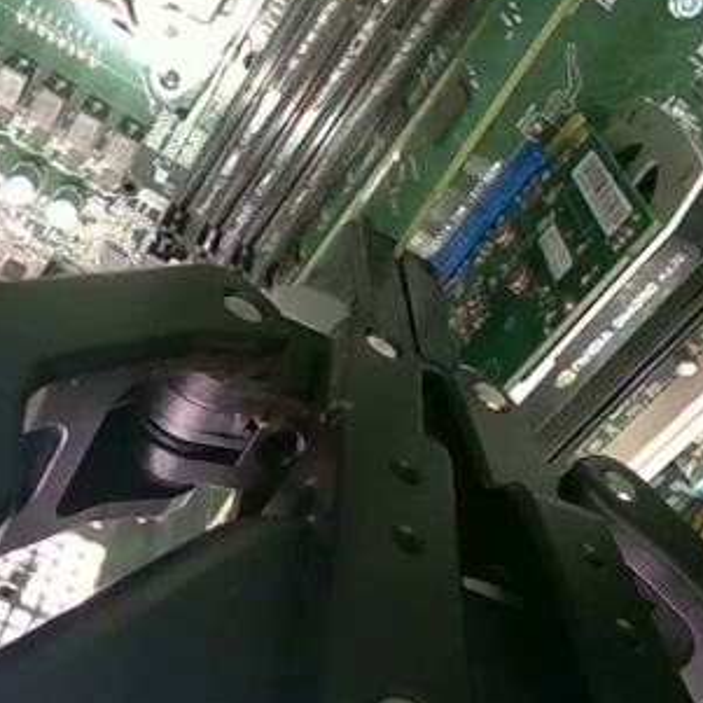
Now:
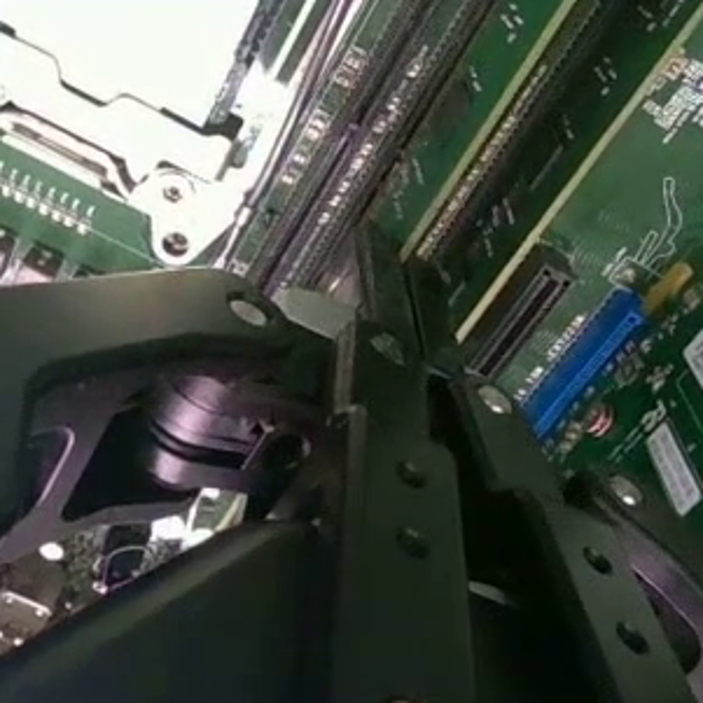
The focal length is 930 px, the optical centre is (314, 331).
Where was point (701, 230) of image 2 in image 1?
[595, 91]
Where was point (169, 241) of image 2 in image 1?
[164, 77]
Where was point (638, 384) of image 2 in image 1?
[537, 203]
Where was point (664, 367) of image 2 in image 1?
[556, 187]
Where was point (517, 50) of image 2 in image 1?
out of view
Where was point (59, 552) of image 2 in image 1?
hidden
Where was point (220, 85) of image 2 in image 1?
out of view
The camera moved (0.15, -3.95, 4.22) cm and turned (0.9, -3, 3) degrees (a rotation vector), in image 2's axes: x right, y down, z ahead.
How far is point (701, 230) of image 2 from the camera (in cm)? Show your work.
Same point in image 1: (595, 91)
Lens distortion: small
Corrected for the turn = (595, 91) rotated by (-0.9, 3, -3) degrees = (635, 87)
Shift in y = 87 − 230 = -143 px
Pixels from centre = 87 − 331 = -244 px
Depth = (focal length × move down − pixels from centre × move ahead) / shift = (930 × (-3.95) − (-244) × 4.22) / (-143) = (-3673.5 − (-1029.68)) / (-143) = -2643.82 / (-143) = 18.5 cm
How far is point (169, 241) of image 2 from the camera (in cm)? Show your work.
Same point in image 1: (164, 77)
Lens distortion: small
Corrected for the turn = (164, 77) rotated by (-0.9, 3, -3) degrees = (202, 101)
Shift in y = 101 − 241 = -140 px
Pixels from centre = 101 − 331 = -230 px
Depth = (focal length × move down − pixels from centre × move ahead) / shift = (930 × (-3.95) − (-230) × 4.22) / (-140) = (-3673.5 − (-970.6)) / (-140) = -2702.9 / (-140) = 19.3 cm
